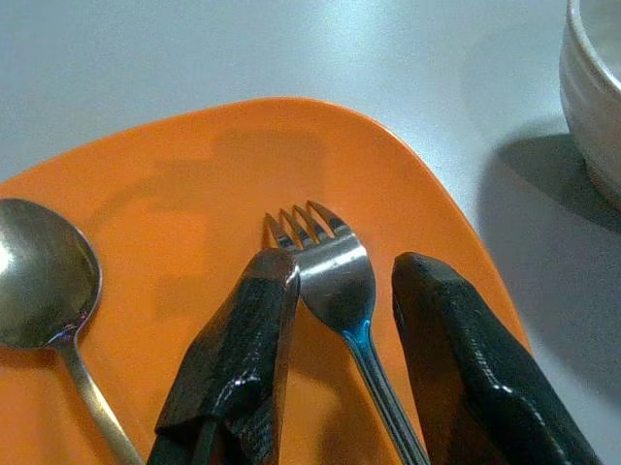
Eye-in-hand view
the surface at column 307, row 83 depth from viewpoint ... 0.19 metres
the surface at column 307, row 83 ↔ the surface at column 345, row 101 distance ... 0.02 metres
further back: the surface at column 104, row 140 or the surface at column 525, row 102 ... the surface at column 525, row 102
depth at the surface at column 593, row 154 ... 0.15 metres
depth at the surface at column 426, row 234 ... 0.14 metres
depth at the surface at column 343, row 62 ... 0.20 metres
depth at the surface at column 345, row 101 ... 0.19 metres
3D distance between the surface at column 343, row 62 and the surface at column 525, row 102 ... 0.09 metres
